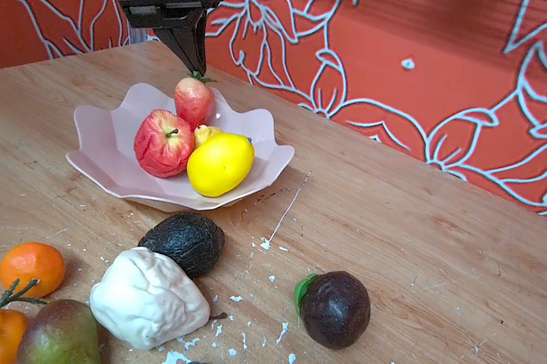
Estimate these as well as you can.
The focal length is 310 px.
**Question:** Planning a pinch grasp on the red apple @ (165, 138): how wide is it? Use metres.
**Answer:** about 0.064 metres

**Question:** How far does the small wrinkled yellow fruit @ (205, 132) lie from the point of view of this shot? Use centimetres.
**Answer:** about 39.1 centimetres

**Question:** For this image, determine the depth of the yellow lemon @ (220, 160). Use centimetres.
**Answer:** about 34.9 centimetres

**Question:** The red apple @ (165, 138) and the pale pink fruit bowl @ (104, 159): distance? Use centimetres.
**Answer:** about 7.4 centimetres

